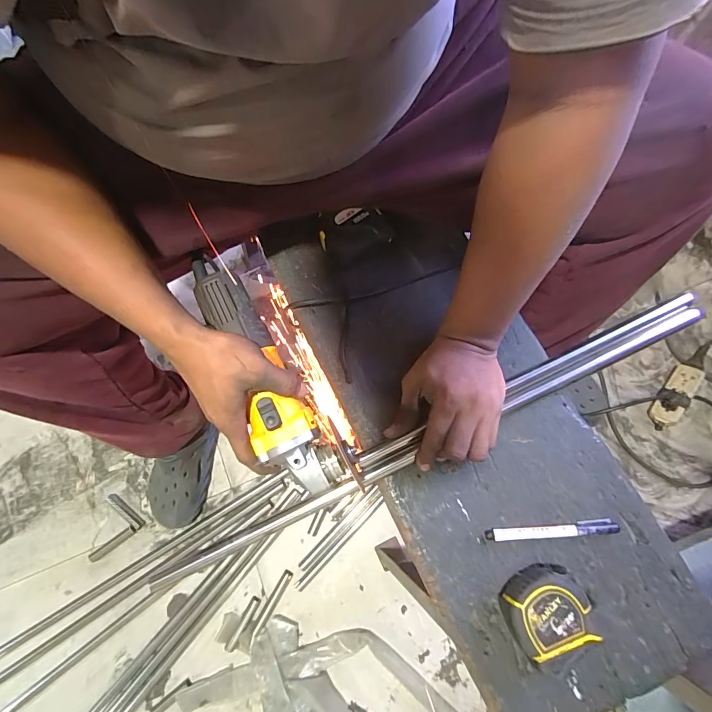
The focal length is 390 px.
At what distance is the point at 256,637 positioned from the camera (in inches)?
28.92

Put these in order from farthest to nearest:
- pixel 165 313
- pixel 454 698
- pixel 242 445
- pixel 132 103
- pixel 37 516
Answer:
pixel 37 516 → pixel 454 698 → pixel 242 445 → pixel 165 313 → pixel 132 103

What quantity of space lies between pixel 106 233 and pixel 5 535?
87.1 cm

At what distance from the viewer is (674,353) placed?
2.831 feet

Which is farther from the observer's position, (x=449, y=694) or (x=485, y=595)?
(x=449, y=694)

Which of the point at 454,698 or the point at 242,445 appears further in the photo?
the point at 454,698

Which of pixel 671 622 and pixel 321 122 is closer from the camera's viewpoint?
pixel 321 122

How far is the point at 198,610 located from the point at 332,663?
283 mm

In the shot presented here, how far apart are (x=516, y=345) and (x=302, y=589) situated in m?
0.625

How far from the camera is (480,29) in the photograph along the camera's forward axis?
373mm

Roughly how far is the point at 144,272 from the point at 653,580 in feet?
1.908

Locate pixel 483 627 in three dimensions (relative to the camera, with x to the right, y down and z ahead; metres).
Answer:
(0.129, 0.276, 0.392)

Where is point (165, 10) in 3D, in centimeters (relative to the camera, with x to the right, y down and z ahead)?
(-10.4, -18.8, 21.3)

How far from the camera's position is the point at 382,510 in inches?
31.14

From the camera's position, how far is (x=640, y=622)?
38.4cm

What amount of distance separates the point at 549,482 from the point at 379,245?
1.097 ft

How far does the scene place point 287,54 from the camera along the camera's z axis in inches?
9.84

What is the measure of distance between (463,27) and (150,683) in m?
1.111

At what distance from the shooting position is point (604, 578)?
399 millimetres

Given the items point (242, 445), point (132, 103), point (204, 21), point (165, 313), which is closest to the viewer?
point (204, 21)

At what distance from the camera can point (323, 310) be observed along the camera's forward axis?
498 mm

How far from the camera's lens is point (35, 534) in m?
0.815

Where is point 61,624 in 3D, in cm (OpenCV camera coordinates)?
(-59.2, 53.9, 76.5)
